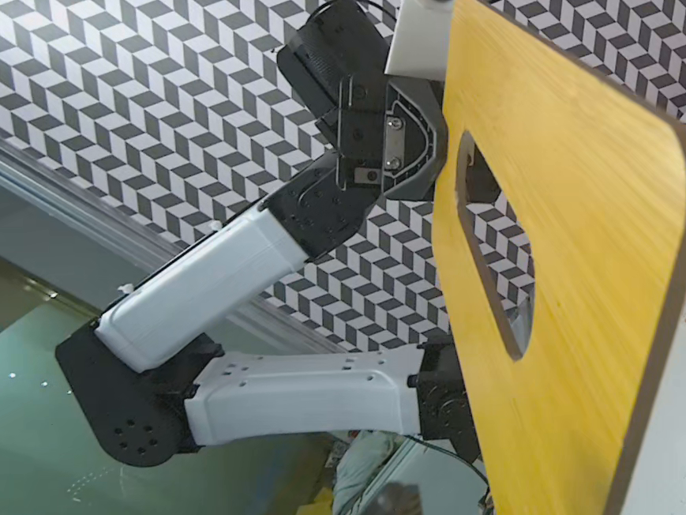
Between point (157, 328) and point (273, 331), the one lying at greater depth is point (273, 331).
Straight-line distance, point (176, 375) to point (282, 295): 264 millimeters.
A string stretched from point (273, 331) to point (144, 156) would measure 260 millimeters.
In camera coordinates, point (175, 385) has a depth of 540 millimeters.
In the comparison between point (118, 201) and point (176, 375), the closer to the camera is point (176, 375).
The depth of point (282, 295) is 798 millimeters.
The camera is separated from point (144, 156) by 771 millimeters.
